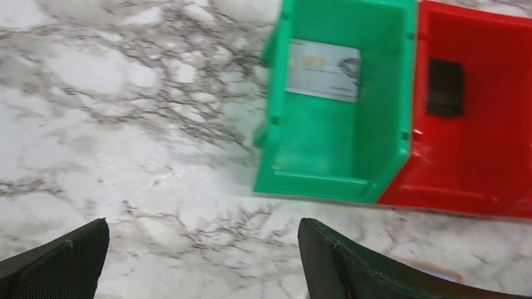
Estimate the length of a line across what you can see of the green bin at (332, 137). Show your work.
Real size ≈ 12.3 cm
Edge pixels: (267, 95), (411, 102)
Apparent size = sqrt((411 - 267)^2 + (102 - 95)^2) = 144 px
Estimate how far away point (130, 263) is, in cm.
32.2
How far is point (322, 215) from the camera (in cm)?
34.2
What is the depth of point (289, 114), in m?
0.343
